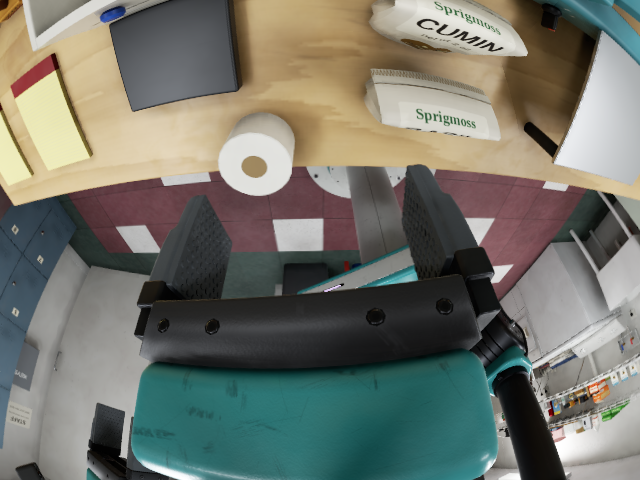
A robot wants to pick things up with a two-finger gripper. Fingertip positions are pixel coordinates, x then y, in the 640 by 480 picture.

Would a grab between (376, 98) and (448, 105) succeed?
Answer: No

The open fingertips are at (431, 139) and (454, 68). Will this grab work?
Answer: Yes

